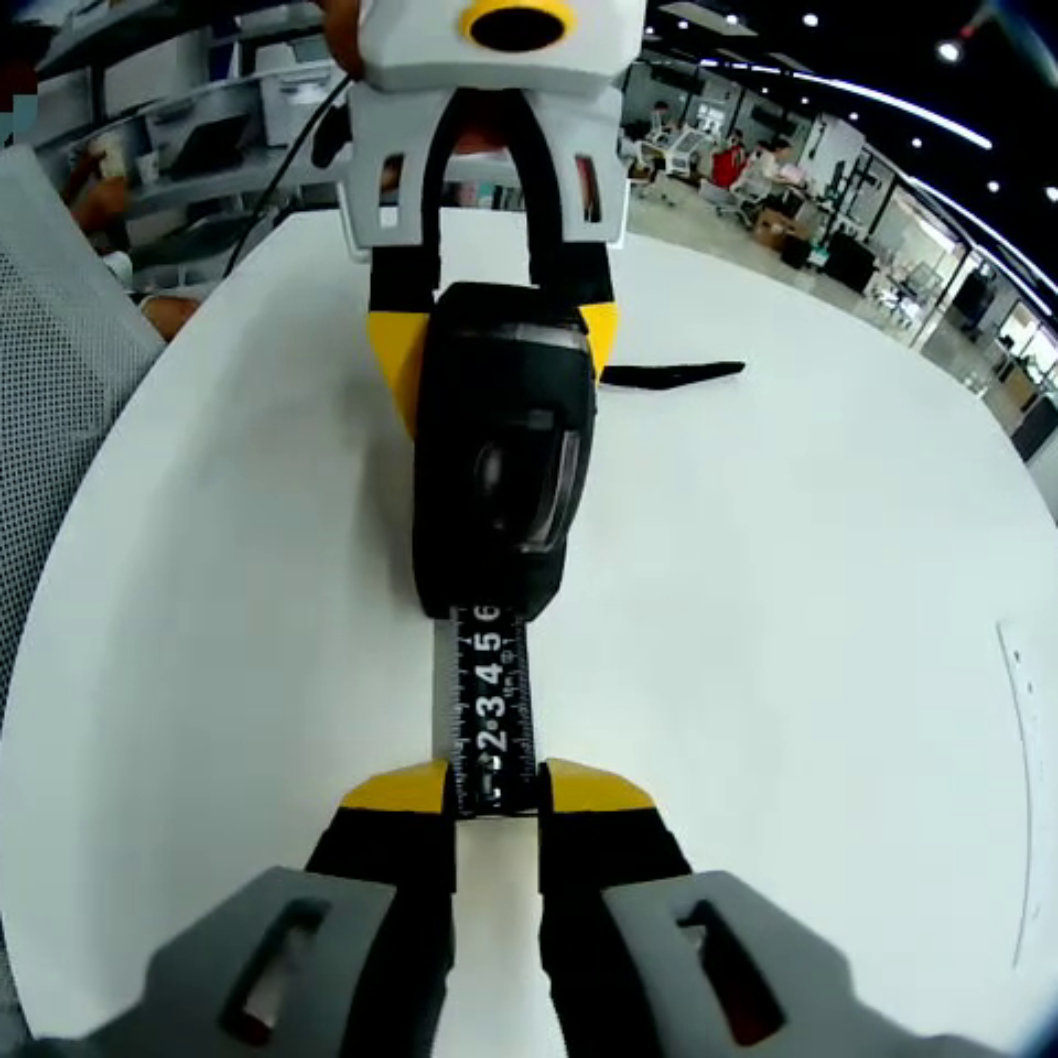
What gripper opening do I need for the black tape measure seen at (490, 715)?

2.1cm

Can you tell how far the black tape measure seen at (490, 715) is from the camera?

12.0cm

